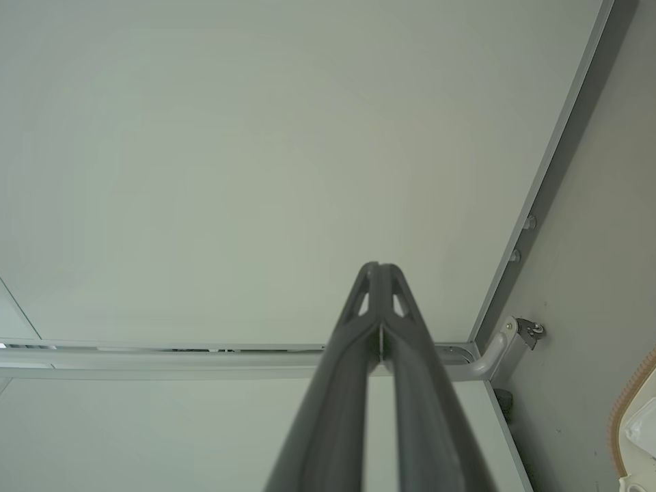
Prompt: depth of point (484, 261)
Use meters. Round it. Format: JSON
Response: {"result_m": 0.71}

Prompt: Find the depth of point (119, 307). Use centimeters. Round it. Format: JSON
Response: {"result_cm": 79}

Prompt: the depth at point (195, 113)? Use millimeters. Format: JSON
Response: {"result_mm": 561}

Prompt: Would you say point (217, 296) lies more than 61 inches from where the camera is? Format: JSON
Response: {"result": false}

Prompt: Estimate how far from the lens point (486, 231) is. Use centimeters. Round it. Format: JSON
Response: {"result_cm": 67}

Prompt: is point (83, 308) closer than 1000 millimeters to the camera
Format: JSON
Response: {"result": true}

